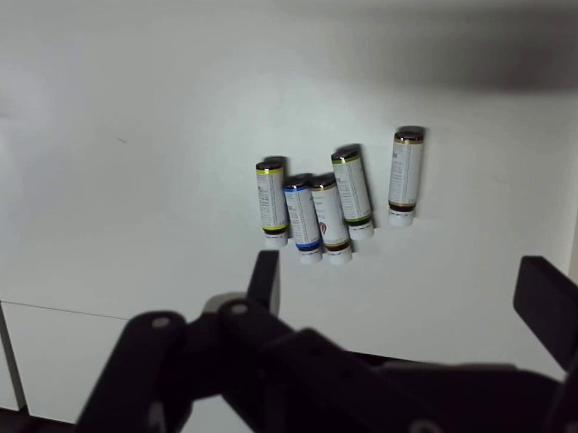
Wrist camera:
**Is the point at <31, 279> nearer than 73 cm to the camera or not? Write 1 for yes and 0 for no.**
1

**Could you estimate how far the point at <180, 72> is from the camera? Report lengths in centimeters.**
40.3 cm, roughly.

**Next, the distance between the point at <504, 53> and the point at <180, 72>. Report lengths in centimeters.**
Roughly 27.1 cm.

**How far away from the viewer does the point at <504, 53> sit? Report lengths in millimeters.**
About 328 mm from the camera.

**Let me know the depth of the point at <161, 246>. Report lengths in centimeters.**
Approximately 47.4 cm.

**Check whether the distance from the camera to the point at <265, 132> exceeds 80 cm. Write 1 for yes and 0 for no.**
0

